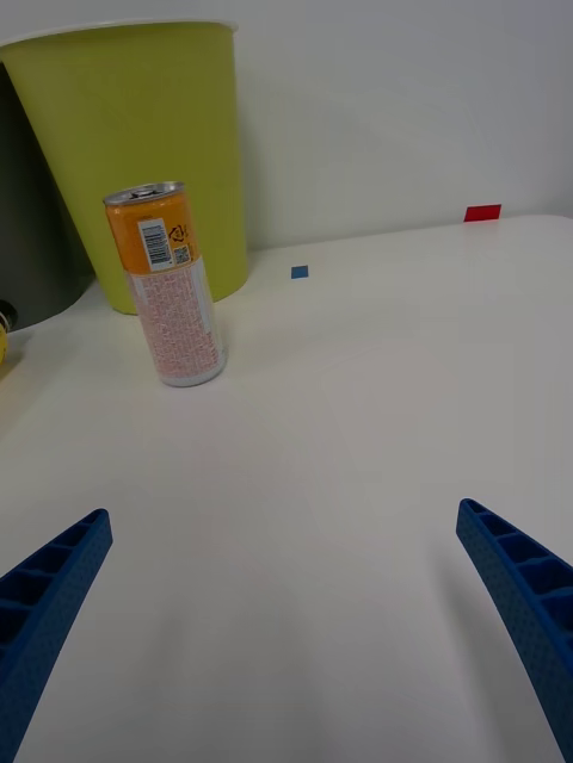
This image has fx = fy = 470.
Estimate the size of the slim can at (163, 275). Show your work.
True size ≈ 13.7 cm
Opposite edges: (141, 186), (192, 384)
Size in the image = √((192 − 141)² + (384 − 186)²) = 204 px
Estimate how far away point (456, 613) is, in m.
0.177
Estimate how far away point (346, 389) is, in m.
0.315
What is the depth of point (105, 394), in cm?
35.0
